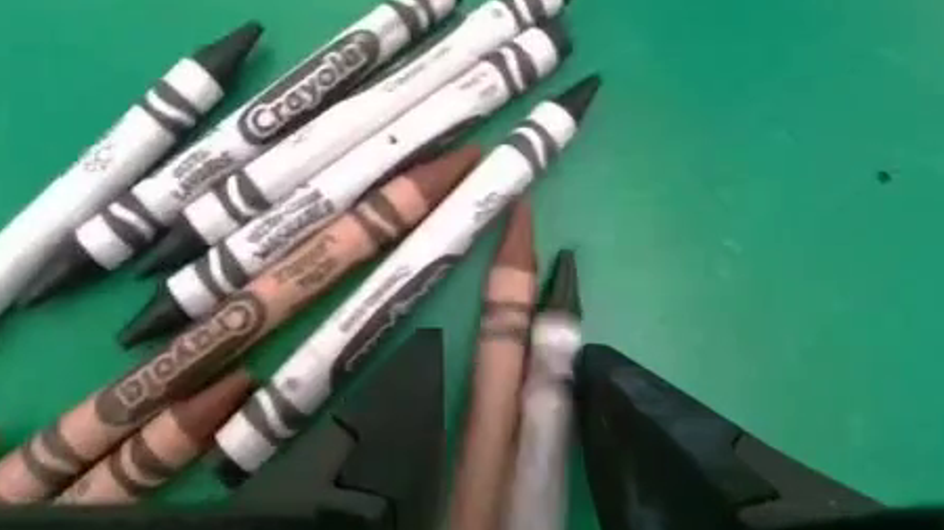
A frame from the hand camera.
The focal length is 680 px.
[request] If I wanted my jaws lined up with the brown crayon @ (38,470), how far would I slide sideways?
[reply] About 7.1 centimetres left.
